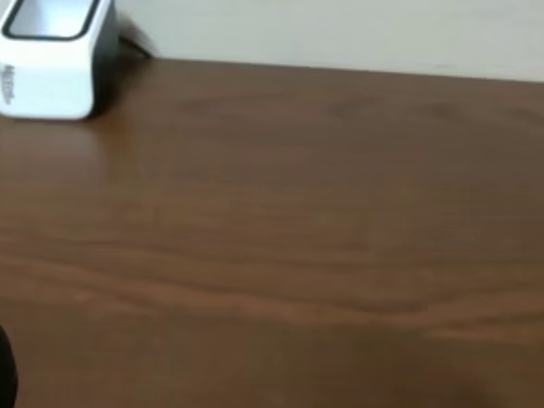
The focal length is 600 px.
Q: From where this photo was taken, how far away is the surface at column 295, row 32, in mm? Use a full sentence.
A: The surface at column 295, row 32 sits 584 mm from the camera.
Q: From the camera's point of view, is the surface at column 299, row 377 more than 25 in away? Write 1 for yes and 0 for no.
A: 0
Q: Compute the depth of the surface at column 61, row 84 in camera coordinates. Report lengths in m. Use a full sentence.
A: The camera is separated from the surface at column 61, row 84 by 0.485 m.
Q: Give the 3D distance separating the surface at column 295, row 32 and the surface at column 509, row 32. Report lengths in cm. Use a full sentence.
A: The distance separating the surface at column 295, row 32 and the surface at column 509, row 32 is roughly 20.8 cm.
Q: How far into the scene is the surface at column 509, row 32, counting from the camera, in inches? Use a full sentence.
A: The range from the camera to the surface at column 509, row 32 is 21.8 in.
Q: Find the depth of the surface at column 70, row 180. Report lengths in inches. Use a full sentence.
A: From the viewpoint of this photo, the surface at column 70, row 180 is 17.3 in away.
